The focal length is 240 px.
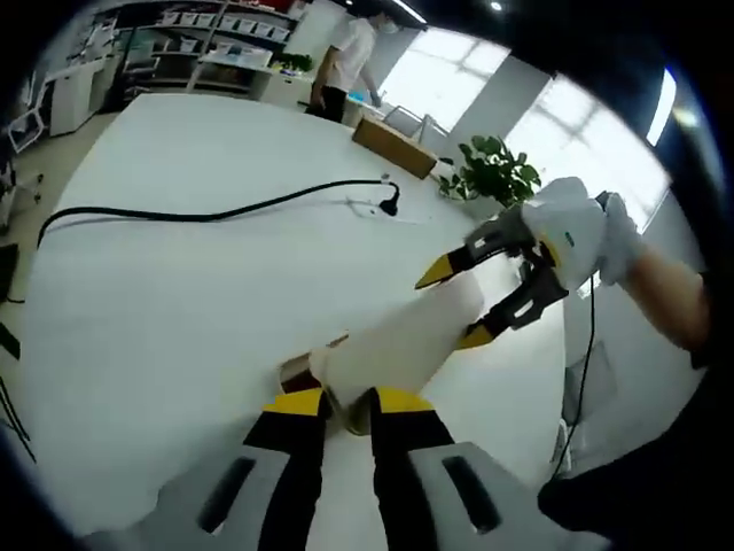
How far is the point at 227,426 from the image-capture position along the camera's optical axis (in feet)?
0.39

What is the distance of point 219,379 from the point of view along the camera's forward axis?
0.14m

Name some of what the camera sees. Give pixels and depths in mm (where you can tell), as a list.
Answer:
- cardboard box [393,146]: 724 mm
- black power cable [207,217]
- plug [390,206]: 437 mm

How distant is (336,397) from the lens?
10.6 centimetres

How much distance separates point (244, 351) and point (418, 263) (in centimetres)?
29.0

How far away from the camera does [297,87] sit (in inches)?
75.15

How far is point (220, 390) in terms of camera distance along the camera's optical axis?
0.13 metres

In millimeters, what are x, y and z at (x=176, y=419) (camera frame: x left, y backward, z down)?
(116, -101, 91)

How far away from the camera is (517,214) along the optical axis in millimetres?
178

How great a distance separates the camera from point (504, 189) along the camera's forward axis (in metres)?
0.77

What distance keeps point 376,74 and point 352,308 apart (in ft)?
14.81

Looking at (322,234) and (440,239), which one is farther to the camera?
(440,239)

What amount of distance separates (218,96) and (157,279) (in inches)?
27.46

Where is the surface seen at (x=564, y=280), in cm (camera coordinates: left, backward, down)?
(-14.9, -12.6, 0.3)

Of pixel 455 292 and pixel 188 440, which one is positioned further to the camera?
pixel 455 292

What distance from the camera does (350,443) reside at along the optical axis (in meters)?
0.15

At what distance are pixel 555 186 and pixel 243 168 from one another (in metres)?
0.38

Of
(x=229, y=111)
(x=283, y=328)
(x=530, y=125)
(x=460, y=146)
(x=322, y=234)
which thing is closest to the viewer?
(x=283, y=328)
